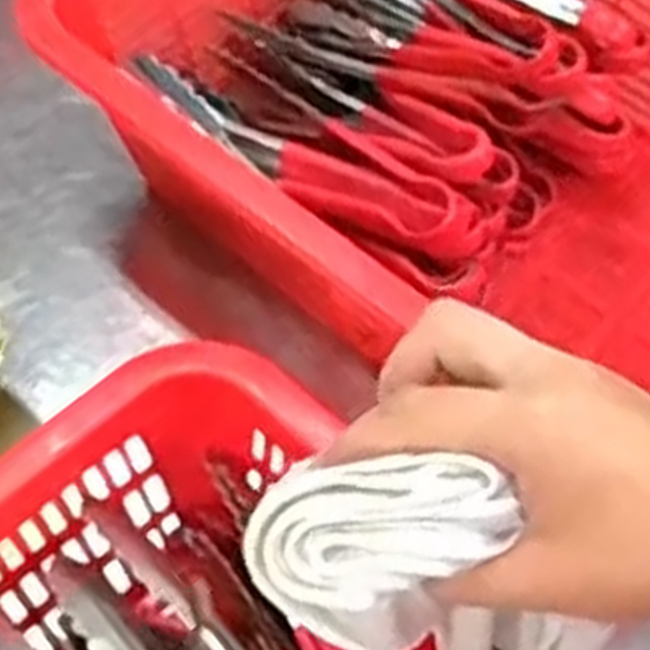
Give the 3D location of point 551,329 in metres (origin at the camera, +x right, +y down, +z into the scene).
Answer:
(0.145, 0.003, 0.788)

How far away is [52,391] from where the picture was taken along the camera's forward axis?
2.610ft

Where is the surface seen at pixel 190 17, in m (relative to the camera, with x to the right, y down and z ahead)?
(-0.090, -0.208, 0.839)

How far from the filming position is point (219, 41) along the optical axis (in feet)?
2.766

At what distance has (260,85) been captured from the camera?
809 millimetres

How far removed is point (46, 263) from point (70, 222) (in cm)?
4.8

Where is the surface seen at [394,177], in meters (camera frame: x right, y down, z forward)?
(0.041, -0.087, 0.730)

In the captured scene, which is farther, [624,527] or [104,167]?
[104,167]

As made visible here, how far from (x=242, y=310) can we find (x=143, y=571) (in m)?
0.247

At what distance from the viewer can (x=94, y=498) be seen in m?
0.625

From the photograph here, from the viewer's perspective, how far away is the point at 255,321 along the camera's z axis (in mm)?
812

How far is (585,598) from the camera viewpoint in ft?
1.288

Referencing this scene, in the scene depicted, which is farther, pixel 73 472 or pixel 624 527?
pixel 73 472

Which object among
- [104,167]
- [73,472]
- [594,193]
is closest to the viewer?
[73,472]

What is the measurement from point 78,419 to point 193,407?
0.060 meters

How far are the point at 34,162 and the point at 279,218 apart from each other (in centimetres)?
29.5

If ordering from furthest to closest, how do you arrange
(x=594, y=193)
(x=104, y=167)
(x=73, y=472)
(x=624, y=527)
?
(x=104, y=167) > (x=594, y=193) > (x=73, y=472) > (x=624, y=527)

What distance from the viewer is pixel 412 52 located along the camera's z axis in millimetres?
783

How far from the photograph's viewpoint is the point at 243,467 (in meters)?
0.654

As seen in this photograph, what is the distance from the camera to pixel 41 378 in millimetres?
800

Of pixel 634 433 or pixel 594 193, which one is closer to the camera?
pixel 634 433

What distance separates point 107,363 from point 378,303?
225 mm

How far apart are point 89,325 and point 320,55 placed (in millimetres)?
230
